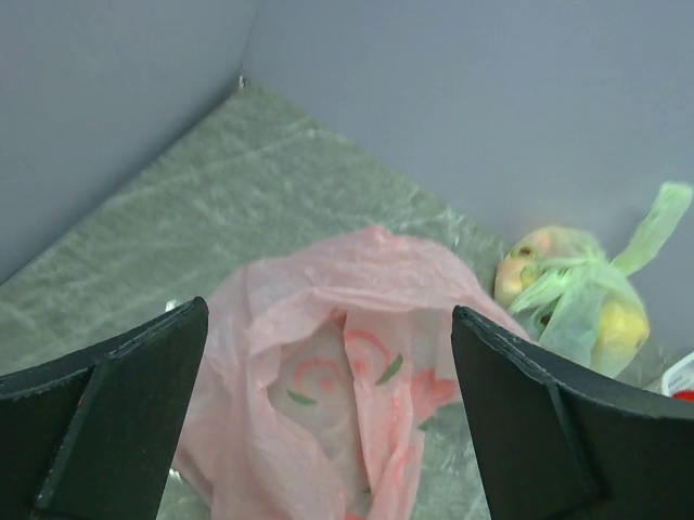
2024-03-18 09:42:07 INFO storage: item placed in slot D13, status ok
1. how far forward must the claw go to be level with the bag @ <347, 402>
Use mm. Roughly is fine.
104 millimeters.
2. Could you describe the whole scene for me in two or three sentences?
A crumpled pink plastic bag with red and green printing lies open on a greenish-grey surface, between two dark gripper jaws. To the right, a tied pale green translucent bag holds some yellow and orange rounded items, and part of a white and red object shows at the edge. Plain grey walls meet in a corner behind them.
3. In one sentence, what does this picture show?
Two dark gripper jaws are poised over an open pink plastic bag on a greenish-grey surface, with a tied pale green bag near the grey wall.
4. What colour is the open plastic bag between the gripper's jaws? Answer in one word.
Pink
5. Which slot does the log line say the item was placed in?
Slot D13
